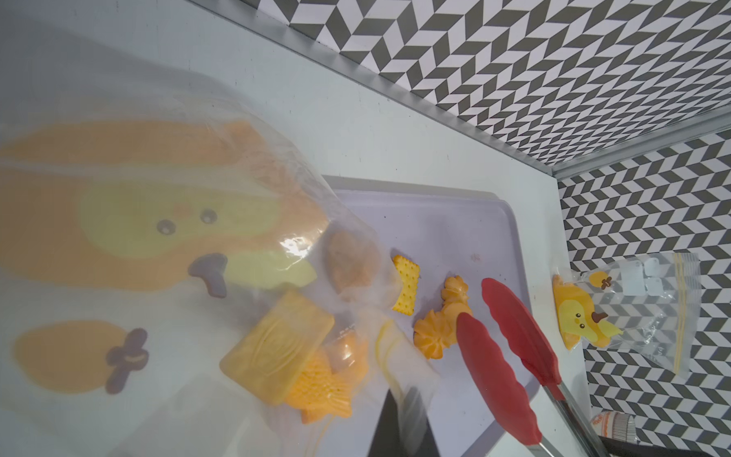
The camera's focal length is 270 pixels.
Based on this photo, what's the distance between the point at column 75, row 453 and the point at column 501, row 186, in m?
0.529 m

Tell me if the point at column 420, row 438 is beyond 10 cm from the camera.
no

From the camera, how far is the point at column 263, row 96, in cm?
22.9 cm

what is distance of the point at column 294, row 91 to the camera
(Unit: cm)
24.9 cm

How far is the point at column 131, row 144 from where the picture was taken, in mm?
164 mm

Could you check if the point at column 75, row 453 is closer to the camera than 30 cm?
yes

